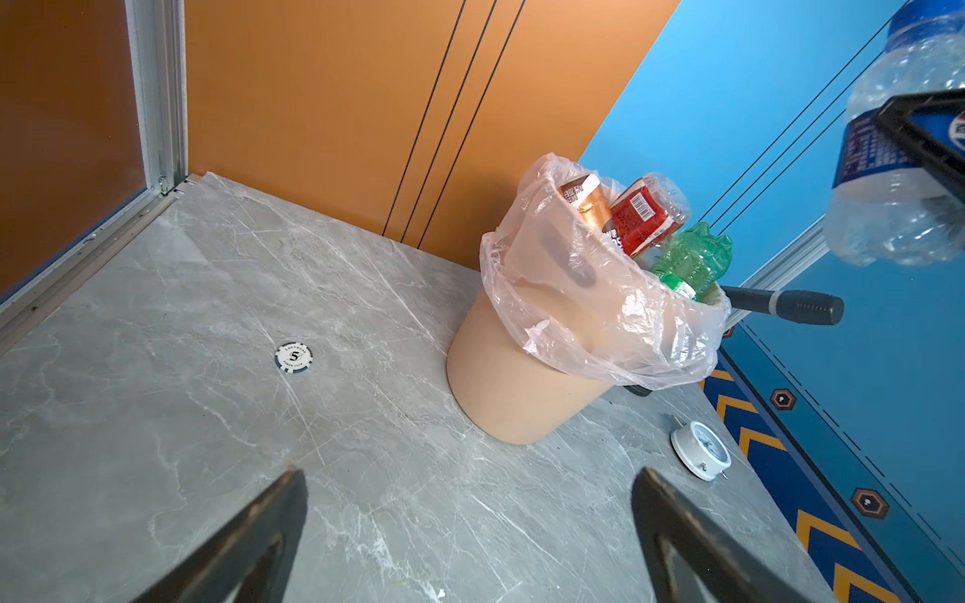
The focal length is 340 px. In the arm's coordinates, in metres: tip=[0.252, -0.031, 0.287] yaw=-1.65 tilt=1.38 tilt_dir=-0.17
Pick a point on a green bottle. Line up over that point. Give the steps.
Green bottle: at (695, 262)
Going straight down, the gripper lands: below the picture
Error right in the picture ≈ 0.260 m
Error up in the picture ≈ 0.255 m
Picture right, in the arm's axes = (cos(yaw), sin(yaw)) = (cos(-1.65), sin(-1.65)) = (-0.079, -0.997)
Picture up, in the arm's axes = (-sin(yaw), cos(yaw)) = (0.997, -0.079)
Move = error right × picture right + error up × picture up = 0.260 × (-0.079, -0.997) + 0.255 × (0.997, -0.079) = (0.234, -0.279) m
Target = tip + move = (0.252, -0.031) + (0.234, -0.279) = (0.486, -0.310) m
Distance to move = √(0.234² + (-0.279)²) = 0.364 m
Lined up before moving (within 0.02 m)? 0.364 ≥ 0.02, so no
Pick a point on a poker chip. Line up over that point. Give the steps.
Poker chip: at (293, 357)
Going straight down, the gripper lands: below the picture
Error right in the picture ≈ -0.091 m
Error up in the picture ≈ 0.229 m
Picture right, in the arm's axes = (cos(yaw), sin(yaw)) = (cos(-1.65), sin(-1.65)) = (-0.079, -0.997)
Picture up, in the arm's axes = (-sin(yaw), cos(yaw)) = (0.997, -0.079)
Move = error right × picture right + error up × picture up = -0.091 × (-0.079, -0.997) + 0.229 × (0.997, -0.079) = (0.236, 0.073) m
Target = tip + move = (0.252, -0.031) + (0.236, 0.073) = (0.488, 0.042) m
Distance to move = √(0.236² + 0.073²) = 0.247 m
Lined up before moving (within 0.02 m)? 0.247 ≥ 0.02, so no
